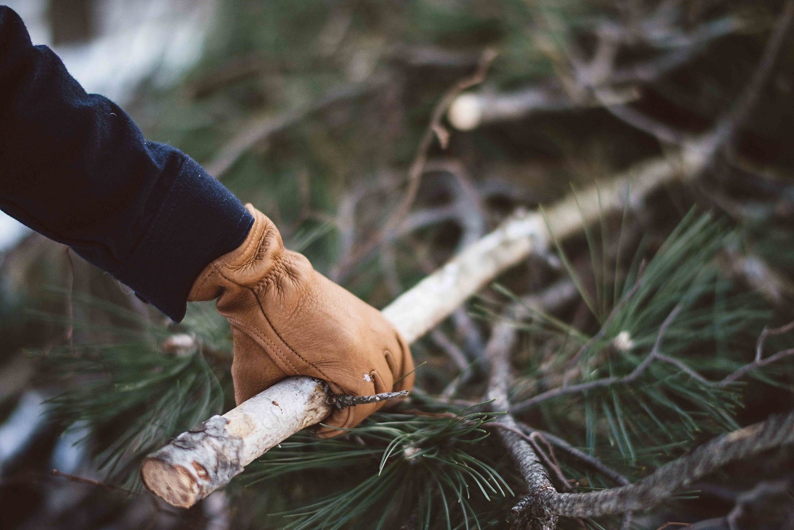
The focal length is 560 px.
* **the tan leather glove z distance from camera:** 12 inches.
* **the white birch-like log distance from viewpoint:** 16 inches.
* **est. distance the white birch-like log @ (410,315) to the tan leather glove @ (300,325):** 4 inches.
